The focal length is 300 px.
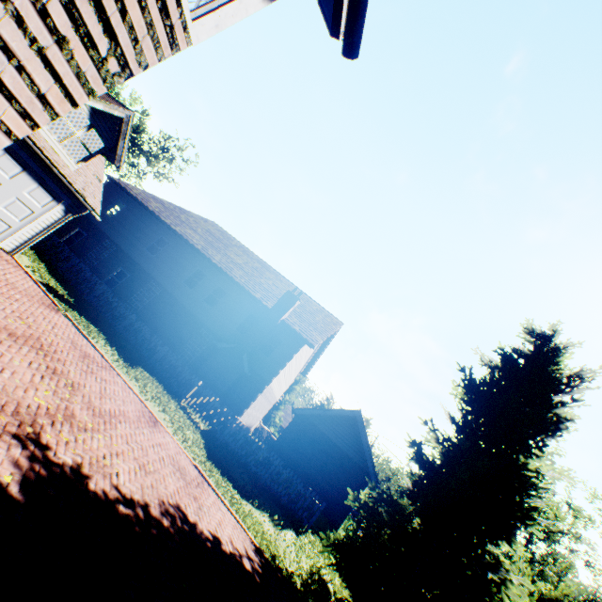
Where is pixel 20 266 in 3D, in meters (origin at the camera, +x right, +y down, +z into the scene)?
(-11.04, -1.35, 11.84)

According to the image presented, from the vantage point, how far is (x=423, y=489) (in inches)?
448

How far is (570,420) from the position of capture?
10.8 meters

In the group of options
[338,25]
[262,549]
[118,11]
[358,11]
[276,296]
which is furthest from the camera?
[276,296]

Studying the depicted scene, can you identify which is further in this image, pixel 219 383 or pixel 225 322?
pixel 225 322

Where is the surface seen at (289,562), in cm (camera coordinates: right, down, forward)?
(-42, 929, 1071)

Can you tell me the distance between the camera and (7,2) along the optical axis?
2.05m

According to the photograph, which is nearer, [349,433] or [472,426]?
[472,426]

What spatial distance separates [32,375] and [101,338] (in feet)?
23.0

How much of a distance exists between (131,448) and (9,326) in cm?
397

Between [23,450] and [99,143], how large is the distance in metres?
12.8

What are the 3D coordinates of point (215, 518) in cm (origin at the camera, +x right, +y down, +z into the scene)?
(-230, 588, 812)

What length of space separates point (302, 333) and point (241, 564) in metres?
12.7

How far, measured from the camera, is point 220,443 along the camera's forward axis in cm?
1430

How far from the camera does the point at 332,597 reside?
11086 mm

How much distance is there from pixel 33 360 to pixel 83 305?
897 cm

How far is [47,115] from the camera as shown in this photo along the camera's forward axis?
8.49ft

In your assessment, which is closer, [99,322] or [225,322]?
[99,322]

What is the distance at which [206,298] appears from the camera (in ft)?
67.3

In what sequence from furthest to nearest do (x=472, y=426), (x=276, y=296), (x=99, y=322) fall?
(x=276, y=296)
(x=99, y=322)
(x=472, y=426)

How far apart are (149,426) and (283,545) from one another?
6.93 meters

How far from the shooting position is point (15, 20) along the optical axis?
2.13 m

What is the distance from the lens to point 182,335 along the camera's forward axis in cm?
1902
